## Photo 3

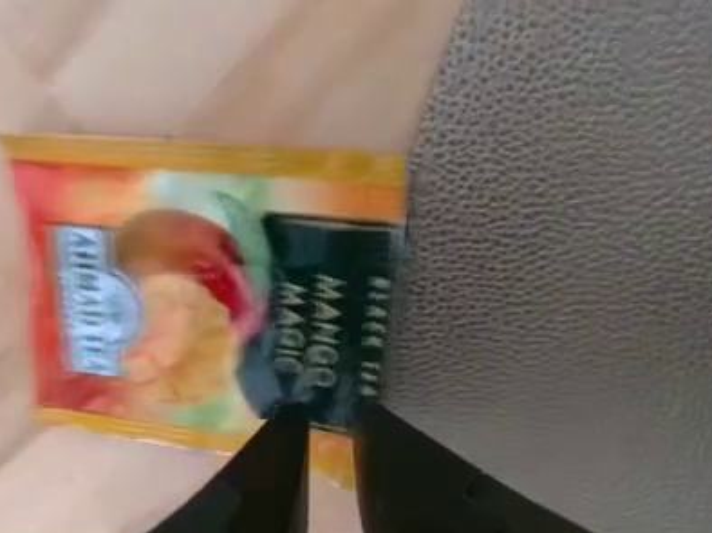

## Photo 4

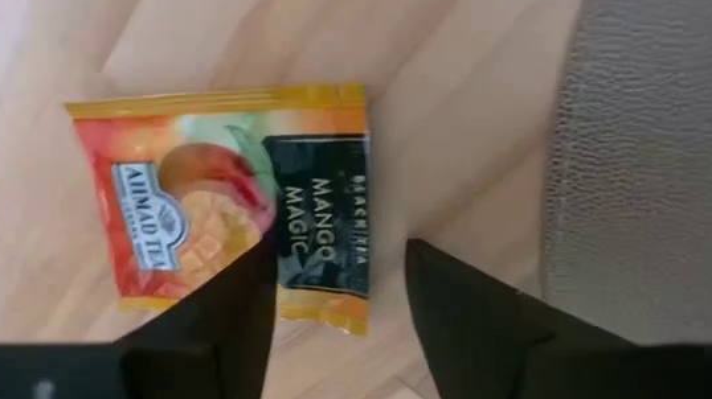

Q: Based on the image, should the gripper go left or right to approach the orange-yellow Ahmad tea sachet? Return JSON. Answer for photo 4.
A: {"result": "left"}
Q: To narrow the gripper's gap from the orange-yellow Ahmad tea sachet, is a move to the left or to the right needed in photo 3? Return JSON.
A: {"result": "left"}
